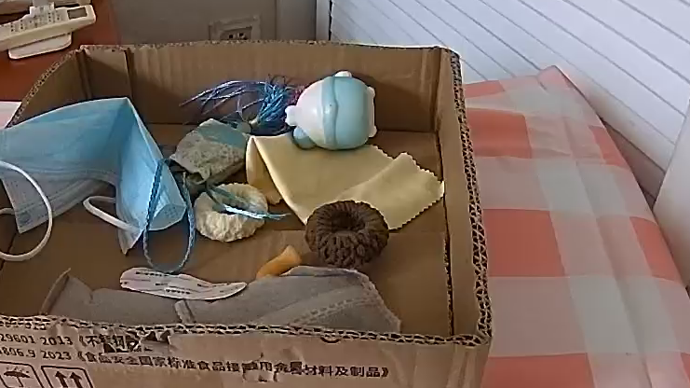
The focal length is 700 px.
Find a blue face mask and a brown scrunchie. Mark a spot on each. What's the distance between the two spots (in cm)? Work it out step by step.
Blue face mask: at (57, 159), depth ≈ 34.5 cm
Brown scrunchie: at (346, 231), depth ≈ 35.1 cm
Gap in the image plane ≈ 16.1 cm
Depth gap = 35.1 − 34.5 = 0.6 cm
Distance = √(gap in the image plane² + depth gap²) = √(16.1² + 0.6²) = 16.1 cm
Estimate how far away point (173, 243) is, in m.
0.359
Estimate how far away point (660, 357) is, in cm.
33.3
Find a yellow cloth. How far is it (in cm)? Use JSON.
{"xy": [295, 176], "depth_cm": 38.9}
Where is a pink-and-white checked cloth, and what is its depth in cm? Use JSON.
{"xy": [595, 320], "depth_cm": 35.2}
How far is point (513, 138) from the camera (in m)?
0.474
